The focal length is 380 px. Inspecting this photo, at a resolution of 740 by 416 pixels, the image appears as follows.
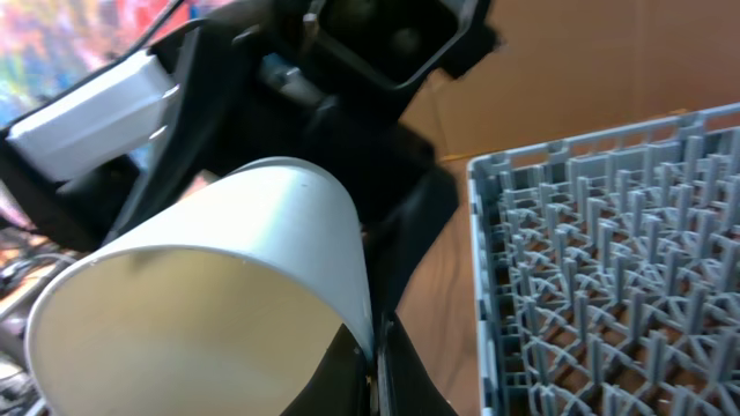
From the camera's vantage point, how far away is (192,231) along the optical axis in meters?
0.08

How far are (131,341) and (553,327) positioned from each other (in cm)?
49.0

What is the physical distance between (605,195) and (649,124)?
0.13 metres

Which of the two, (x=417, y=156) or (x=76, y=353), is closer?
(x=76, y=353)

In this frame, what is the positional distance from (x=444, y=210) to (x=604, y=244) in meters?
0.48

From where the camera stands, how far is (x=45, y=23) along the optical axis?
1051 mm

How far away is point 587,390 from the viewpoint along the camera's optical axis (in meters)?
0.40

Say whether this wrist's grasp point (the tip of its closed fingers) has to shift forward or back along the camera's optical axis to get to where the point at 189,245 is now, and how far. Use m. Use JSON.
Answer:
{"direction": "back", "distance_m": 0.019}

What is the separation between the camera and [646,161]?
616 mm

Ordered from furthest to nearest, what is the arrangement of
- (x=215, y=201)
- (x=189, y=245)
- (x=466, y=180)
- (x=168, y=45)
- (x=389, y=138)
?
(x=466, y=180) → (x=168, y=45) → (x=389, y=138) → (x=215, y=201) → (x=189, y=245)

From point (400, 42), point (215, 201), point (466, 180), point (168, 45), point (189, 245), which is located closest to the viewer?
point (189, 245)

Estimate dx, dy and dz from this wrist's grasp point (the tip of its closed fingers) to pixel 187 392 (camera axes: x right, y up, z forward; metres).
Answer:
(-0.051, -0.019, 0.013)

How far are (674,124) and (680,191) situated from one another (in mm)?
115

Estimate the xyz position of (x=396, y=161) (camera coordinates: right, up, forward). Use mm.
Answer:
(12, 19, 159)

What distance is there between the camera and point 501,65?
29.83 inches

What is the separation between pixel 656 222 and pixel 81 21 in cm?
139.7

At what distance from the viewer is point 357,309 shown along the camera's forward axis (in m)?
0.08

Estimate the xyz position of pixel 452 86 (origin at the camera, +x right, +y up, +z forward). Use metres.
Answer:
(0.185, 0.257, 0.803)

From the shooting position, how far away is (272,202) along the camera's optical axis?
9.9 cm

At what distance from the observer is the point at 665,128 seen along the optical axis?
1.945ft

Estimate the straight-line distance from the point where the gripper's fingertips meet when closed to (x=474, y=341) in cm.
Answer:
46.9

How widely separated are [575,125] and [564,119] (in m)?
0.03

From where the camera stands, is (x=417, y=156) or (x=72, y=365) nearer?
(x=72, y=365)

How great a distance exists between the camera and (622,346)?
425 mm

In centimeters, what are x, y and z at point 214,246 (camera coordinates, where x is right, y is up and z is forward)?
(-3.1, -0.8, 7.5)

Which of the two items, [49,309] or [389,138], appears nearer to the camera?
[49,309]

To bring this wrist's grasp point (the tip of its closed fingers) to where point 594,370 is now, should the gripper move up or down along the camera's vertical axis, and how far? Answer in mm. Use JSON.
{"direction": "down", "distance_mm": 147}
